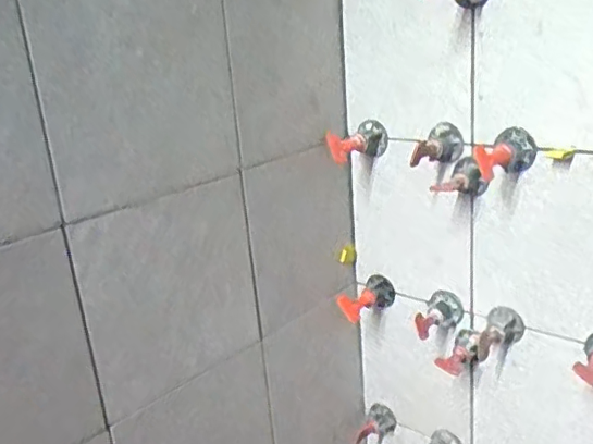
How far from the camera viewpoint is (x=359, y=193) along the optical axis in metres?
0.590

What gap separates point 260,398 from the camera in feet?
1.782

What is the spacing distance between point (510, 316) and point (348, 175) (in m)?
0.192

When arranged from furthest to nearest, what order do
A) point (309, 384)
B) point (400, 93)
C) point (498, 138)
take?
1. point (309, 384)
2. point (400, 93)
3. point (498, 138)

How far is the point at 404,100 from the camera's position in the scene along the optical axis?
529 millimetres

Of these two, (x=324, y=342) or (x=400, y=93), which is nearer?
(x=400, y=93)

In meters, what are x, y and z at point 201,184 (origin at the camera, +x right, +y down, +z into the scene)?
(-0.071, -0.028, 0.461)

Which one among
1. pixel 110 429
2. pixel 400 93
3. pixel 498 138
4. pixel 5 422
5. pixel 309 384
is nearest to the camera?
pixel 5 422

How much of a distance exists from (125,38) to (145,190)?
0.329 ft

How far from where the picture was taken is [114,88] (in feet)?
1.291

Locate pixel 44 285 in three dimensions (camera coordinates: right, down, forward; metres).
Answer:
(-0.155, 0.039, 0.377)

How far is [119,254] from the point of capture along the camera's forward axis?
1.359 feet

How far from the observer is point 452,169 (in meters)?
0.510

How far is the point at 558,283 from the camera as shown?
482 mm

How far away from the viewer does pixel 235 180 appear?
1.580 ft

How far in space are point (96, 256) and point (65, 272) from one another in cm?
2.3

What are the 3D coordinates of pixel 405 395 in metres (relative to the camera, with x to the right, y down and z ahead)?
(0.113, 0.180, 0.634)

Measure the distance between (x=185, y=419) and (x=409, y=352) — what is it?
0.242 meters

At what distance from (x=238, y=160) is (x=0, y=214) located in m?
0.175

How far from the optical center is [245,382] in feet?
1.724

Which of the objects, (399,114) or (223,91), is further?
(399,114)

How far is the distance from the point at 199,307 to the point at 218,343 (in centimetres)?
3.9

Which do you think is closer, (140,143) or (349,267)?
(140,143)
